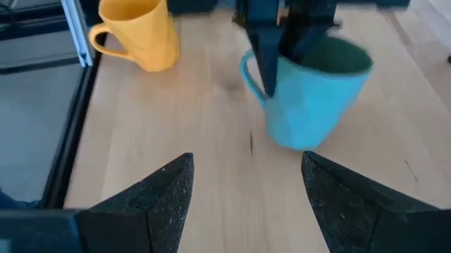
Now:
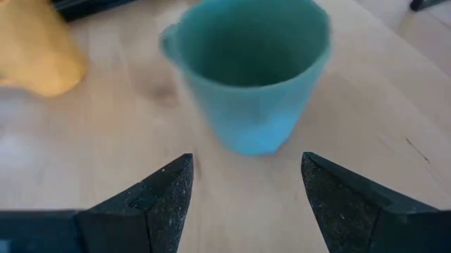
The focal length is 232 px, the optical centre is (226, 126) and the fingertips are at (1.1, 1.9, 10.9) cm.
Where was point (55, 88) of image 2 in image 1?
[156, 67]
